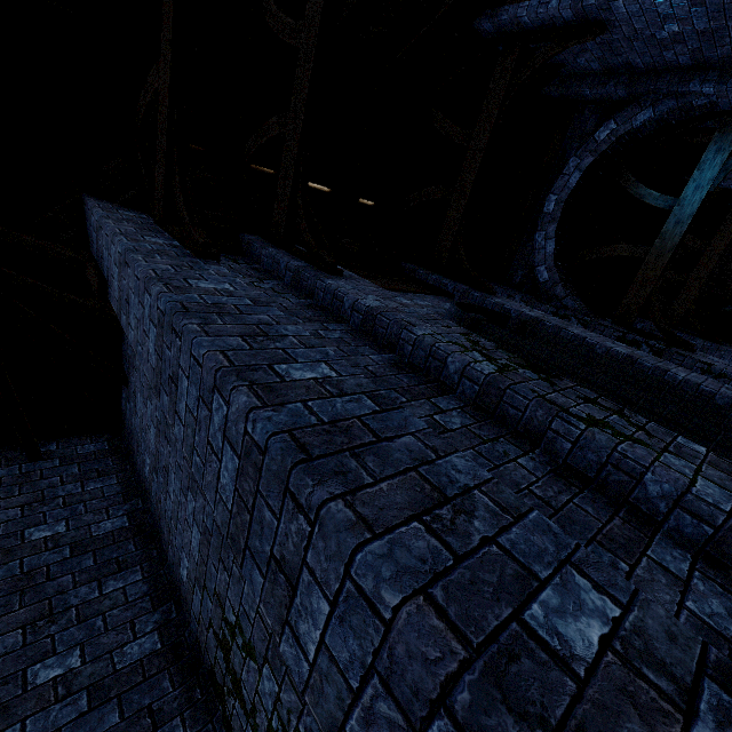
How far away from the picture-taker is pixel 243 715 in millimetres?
2611

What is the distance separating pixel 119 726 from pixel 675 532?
167 inches

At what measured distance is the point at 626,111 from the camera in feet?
25.1

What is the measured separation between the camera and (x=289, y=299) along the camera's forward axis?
4.25 meters

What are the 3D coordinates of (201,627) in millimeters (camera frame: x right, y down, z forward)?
(-1447, 2304, 3227)

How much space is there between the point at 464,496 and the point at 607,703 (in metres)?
0.64

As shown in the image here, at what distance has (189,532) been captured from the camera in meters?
3.33

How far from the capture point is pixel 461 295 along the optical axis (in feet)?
24.0

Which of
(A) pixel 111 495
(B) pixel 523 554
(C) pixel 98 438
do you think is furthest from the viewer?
(C) pixel 98 438

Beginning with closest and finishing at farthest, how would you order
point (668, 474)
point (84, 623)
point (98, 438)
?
1. point (668, 474)
2. point (84, 623)
3. point (98, 438)

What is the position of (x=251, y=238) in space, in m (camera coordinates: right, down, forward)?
(-1.78, -1.98, 5.67)

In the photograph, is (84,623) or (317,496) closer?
(317,496)

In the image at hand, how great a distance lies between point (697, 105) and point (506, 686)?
1047cm

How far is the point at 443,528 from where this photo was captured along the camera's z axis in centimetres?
121

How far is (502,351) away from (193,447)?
9.09 ft

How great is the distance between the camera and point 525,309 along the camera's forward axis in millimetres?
6812

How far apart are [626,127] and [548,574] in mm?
9911

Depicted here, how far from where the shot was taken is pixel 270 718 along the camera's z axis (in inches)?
89.1

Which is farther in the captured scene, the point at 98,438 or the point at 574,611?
the point at 98,438

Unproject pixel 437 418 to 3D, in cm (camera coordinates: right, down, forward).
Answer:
(50, 36, 255)

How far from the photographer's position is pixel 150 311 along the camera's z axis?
2680 mm

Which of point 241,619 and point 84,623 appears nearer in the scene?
point 241,619

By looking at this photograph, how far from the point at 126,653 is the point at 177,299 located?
3318 mm
